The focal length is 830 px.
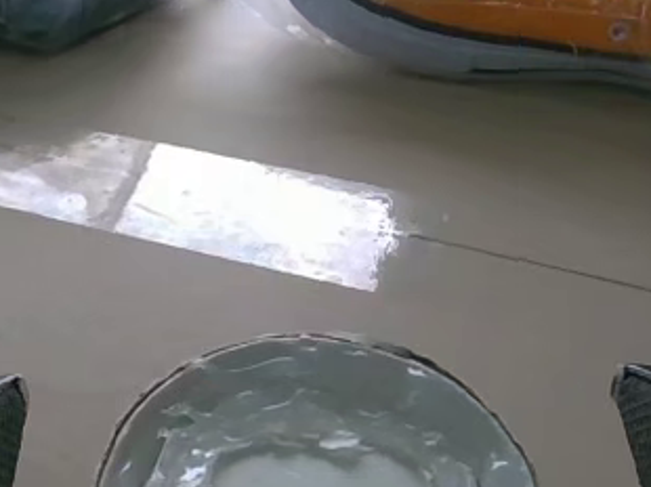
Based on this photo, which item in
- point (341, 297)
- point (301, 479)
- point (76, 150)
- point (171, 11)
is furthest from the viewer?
point (171, 11)

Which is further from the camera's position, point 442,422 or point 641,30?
point 641,30

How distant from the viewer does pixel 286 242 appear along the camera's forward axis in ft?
0.846

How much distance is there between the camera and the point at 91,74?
36.3cm

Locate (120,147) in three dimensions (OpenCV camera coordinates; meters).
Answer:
(-0.077, -0.036, 0.308)

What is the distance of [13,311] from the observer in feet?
0.733

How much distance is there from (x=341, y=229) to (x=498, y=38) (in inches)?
4.84

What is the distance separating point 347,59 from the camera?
376mm

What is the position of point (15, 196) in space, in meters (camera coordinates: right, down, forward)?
(-0.105, -0.016, 0.275)

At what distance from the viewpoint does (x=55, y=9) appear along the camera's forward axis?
0.346 metres

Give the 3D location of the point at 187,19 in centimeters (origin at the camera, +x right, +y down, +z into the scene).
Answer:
(-6.8, -10.9, 41.0)

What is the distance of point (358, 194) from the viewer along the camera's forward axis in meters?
0.284

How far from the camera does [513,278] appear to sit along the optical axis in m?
0.247

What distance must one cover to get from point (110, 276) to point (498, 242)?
119 mm

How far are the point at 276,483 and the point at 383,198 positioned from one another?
0.202 m

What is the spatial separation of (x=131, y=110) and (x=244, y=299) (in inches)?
5.27

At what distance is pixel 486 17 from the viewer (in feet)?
1.103

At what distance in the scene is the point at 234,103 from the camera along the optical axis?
34.1 centimetres

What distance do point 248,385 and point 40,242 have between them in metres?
0.178

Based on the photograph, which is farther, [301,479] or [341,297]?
[341,297]

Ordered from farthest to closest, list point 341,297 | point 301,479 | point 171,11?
1. point 171,11
2. point 341,297
3. point 301,479

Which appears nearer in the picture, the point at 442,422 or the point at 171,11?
the point at 442,422

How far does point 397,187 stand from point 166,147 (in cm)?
8.7
